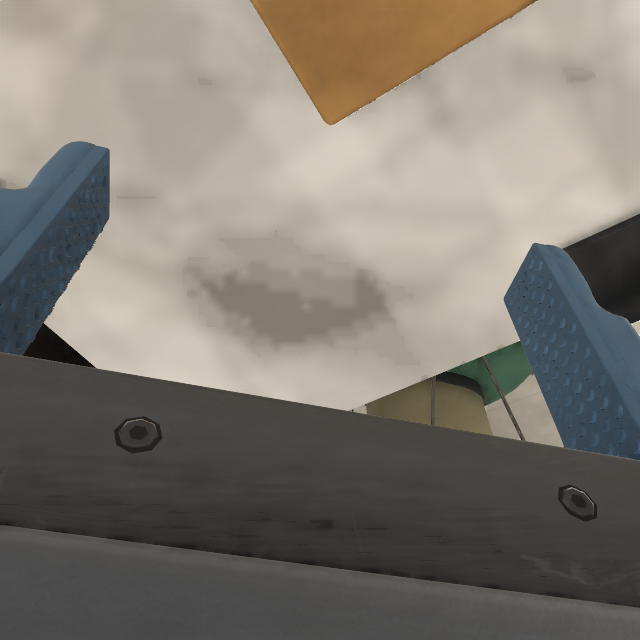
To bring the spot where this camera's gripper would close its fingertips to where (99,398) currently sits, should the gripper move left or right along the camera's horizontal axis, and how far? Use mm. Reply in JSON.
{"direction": "left", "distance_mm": 25}

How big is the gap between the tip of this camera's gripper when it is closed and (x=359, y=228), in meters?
0.280

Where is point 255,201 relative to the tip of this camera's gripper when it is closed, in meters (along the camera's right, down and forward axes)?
(-0.048, -0.063, 0.262)

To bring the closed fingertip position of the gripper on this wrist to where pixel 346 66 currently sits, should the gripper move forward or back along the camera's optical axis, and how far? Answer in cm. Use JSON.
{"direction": "forward", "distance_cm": 10.1}

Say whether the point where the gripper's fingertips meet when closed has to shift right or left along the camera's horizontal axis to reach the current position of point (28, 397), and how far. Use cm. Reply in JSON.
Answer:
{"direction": "left", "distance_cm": 3.2}

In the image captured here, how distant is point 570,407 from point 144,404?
95 millimetres

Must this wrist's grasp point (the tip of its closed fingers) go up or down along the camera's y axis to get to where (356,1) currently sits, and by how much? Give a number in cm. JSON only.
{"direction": "up", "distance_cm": 10.9}

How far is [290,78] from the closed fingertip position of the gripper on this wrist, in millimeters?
247

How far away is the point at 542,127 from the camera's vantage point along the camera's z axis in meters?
0.378

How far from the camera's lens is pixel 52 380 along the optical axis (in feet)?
0.203

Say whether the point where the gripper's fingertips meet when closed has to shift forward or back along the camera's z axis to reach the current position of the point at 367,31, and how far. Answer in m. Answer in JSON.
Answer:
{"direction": "forward", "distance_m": 0.092}

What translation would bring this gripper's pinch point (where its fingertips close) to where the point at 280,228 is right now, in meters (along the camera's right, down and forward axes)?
(-0.031, -0.045, 0.276)

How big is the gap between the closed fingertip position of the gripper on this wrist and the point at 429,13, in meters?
0.144

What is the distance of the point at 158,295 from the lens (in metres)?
0.466

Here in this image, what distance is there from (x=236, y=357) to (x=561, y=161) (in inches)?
12.02

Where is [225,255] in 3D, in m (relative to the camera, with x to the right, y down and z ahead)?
(-0.074, -0.050, 0.442)

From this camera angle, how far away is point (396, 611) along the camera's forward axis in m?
0.050

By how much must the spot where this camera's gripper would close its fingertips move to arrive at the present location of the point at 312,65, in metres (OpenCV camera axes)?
(-0.004, -0.089, 0.100)

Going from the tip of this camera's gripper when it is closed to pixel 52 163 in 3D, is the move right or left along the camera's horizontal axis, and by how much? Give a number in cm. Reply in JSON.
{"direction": "left", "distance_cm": 6.0}

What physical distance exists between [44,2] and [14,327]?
32.1 cm
